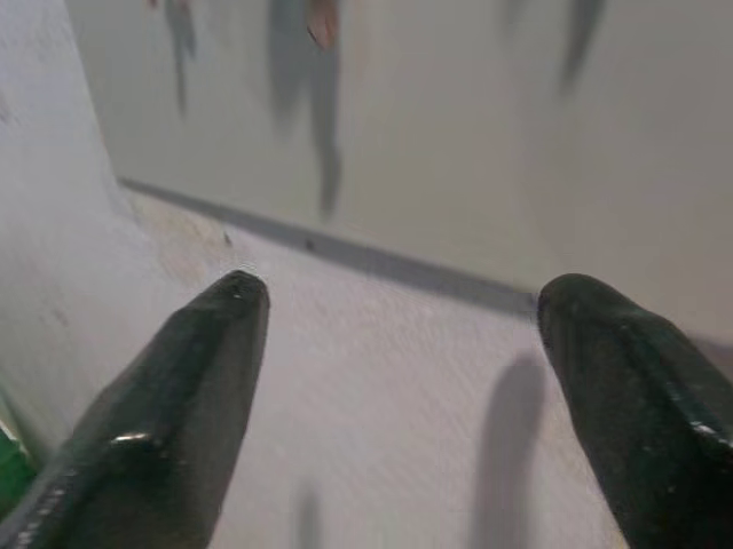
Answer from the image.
Estimate the camera's range to the point at (157, 116).
[A] 69.6 centimetres
[B] 39.5 centimetres
[C] 22.4 centimetres
Answer: C
Estimate the distance from the camera to the point at (39, 109).
[A] 66.7 centimetres
[B] 15.6 centimetres
[C] 32.3 centimetres
Answer: C
Measure how much further back the point at (61, 313) is relative to the point at (136, 228).
[A] 21.3 centimetres
[B] 69.8 centimetres
[C] 47.0 centimetres
[D] 31.6 centimetres
Answer: A
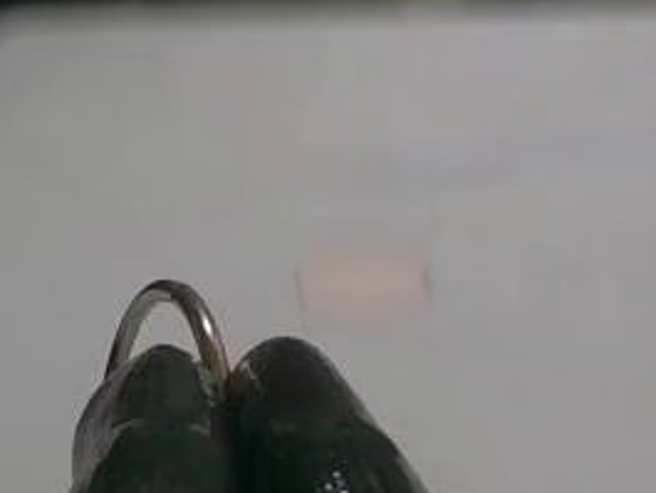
Estimate the camera's range to the point at (555, 313).
[A] 21.3 centimetres
[B] 36.1 centimetres
Answer: B
Estimate the distance from the camera to the point at (92, 204).
[A] 21.7 centimetres
[B] 47.3 centimetres
[C] 4.5 centimetres
[D] 9.9 centimetres
Answer: B
Measure how much further back the point at (285, 35) is relative to the point at (332, 236).
[A] 25.9 centimetres
[B] 45.8 centimetres
Answer: B
